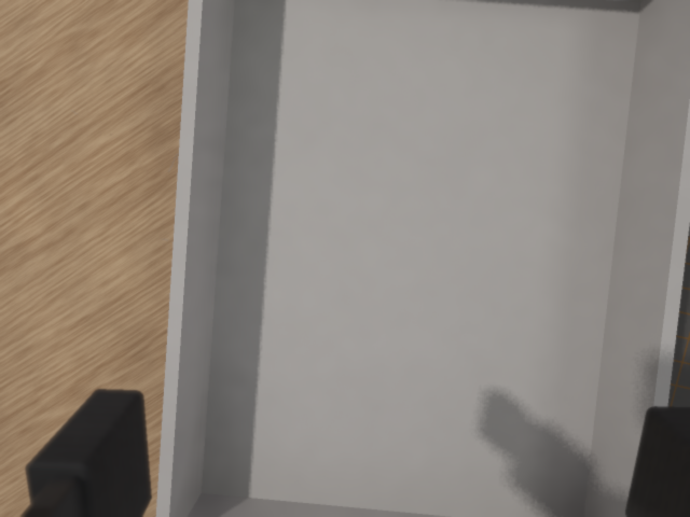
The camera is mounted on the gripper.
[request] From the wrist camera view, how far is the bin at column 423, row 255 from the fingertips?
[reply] approx. 19.2 centimeters
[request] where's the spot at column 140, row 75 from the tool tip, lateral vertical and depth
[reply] 12.1 centimeters to the left; 8.0 centimeters up; 21.8 centimeters forward
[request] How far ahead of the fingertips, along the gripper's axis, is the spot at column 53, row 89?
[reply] approx. 21.7 centimeters
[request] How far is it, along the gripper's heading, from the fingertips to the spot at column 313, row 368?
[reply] approx. 17.7 centimeters
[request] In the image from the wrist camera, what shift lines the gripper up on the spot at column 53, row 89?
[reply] 17.0 centimeters to the left; 7.3 centimeters up
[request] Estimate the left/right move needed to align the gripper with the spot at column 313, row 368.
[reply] 2.7 centimeters to the left
